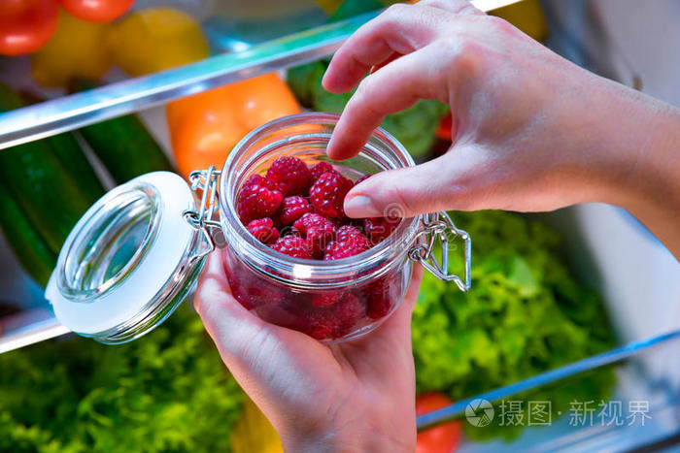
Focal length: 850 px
Question: Tell me the distance from the viewpoint to the orange bell pepper located at 223,119. Answer in mm. Answer in JSON.
Answer: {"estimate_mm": 519}

Question: Guess how far point 123,355 is from the lens. Answer in mm. Answer in JSON.
Answer: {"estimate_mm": 512}

Question: Estimate how far from the lens the pile of raspberries located at 306,212 is. Answer in mm. Answer in JSON.
Answer: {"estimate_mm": 374}

